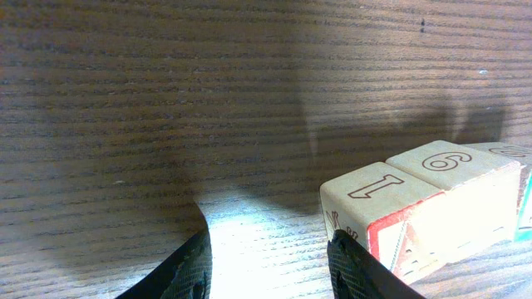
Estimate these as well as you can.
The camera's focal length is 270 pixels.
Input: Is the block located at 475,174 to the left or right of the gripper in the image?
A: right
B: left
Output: A
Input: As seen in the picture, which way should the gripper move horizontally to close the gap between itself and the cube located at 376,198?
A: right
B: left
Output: A
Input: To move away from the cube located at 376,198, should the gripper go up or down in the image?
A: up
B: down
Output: B
